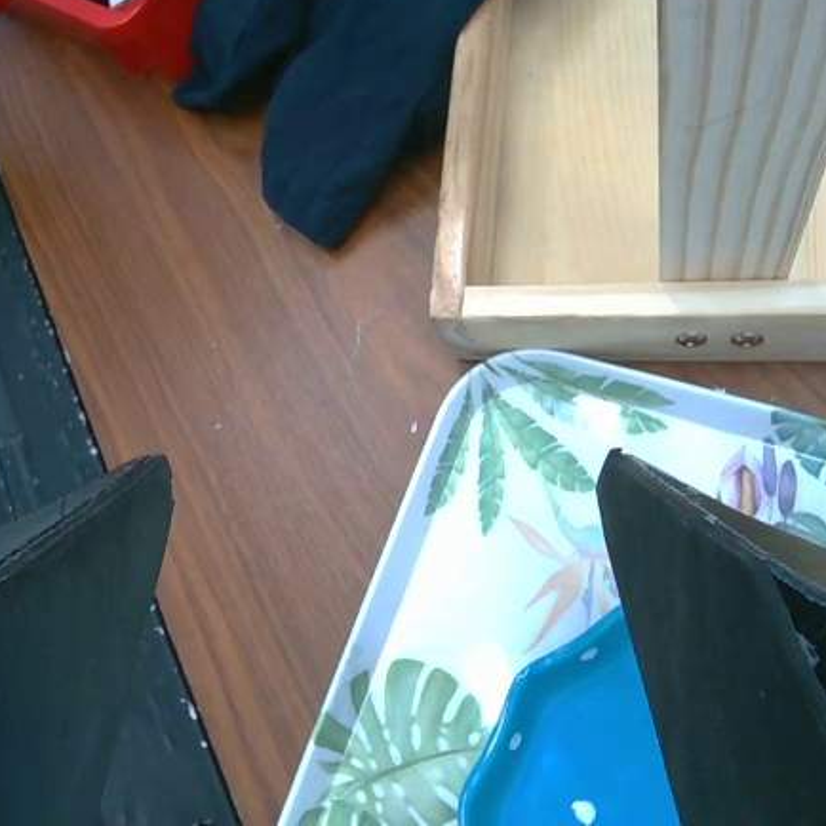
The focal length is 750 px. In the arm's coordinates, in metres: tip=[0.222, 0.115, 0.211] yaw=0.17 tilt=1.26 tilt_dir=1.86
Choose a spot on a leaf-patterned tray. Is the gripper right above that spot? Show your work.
Leaf-patterned tray: at (495, 570)
Spot straight below the gripper: (537, 574)
Offset right in the picture ≈ -0.018 m
Offset up in the picture ≈ 0.002 m
Picture right, in the arm's axes = (cos(yaw), sin(yaw)) = (cos(0.17), sin(0.17)) = (0.986, 0.169)
Picture up, in the arm's axes = (-sin(yaw), cos(yaw)) = (-0.169, 0.986)
Move = offset right × picture right + offset up × picture up = -0.018 × (0.986, 0.169) + 0.002 × (-0.169, 0.986) = (-0.018, -0.001) m
Target = tip + move = (0.222, 0.115) + (-0.018, -0.001) = (0.204, 0.114) m
Distance to move = √((-0.018)² + (-0.001)²) = 0.018 m
Lined up (within 0.02 m)? 0.018 < 0.02, so yes
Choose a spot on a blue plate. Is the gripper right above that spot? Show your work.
Blue plate: at (571, 758)
Spot straight below the gripper: (537, 574)
Offset right in the picture ≈ 0.011 m
Offset up in the picture ≈ -0.071 m
Picture right, in the arm's axes = (cos(yaw), sin(yaw)) = (cos(0.17), sin(0.17)) = (0.986, 0.169)
Picture up, in the arm's axes = (-sin(yaw), cos(yaw)) = (-0.169, 0.986)
Move = offset right × picture right + offset up × picture up = 0.011 × (0.986, 0.169) + (-0.071) × (-0.169, 0.986) = (0.023, -0.068) m
Target = tip + move = (0.222, 0.115) + (0.023, -0.068) = (0.245, 0.047) m
Distance to move = √(0.023² + (-0.068)²) = 0.072 m
Lined up (within 0.02 m)? 0.072 ≥ 0.02, so no
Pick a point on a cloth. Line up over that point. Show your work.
Cloth: at (334, 8)
Spot straight below the gripper: (537, 574)
Offset right in the picture ≈ -0.088 m
Offset up in the picture ≈ 0.309 m
Picture right, in the arm's axes = (cos(yaw), sin(yaw)) = (cos(0.17), sin(0.17)) = (0.986, 0.169)
Picture up, in the arm's axes = (-sin(yaw), cos(yaw)) = (-0.169, 0.986)
Move = offset right × picture right + offset up × picture up = -0.088 × (0.986, 0.169) + 0.309 × (-0.169, 0.986) = (-0.139, 0.290) m
Target = tip + move = (0.222, 0.115) + (-0.139, 0.290) = (0.083, 0.405) m
Distance to move = √((-0.139)² + 0.290²) = 0.322 m
Lined up to begin with (within 0.02 m)? 0.322 ≥ 0.02, so no
